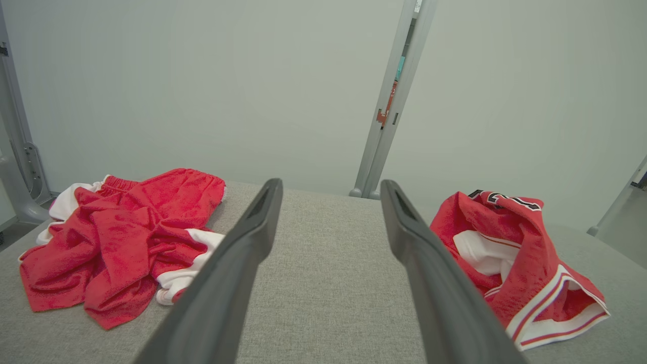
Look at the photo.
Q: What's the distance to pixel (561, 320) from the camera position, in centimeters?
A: 27.8 cm
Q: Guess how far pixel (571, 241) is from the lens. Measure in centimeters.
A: 49.4 cm
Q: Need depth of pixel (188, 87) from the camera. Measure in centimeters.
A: 64.4 cm
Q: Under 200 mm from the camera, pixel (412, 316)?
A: nope
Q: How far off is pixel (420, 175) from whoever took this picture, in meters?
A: 0.791 m
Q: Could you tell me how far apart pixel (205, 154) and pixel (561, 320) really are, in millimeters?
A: 811 mm
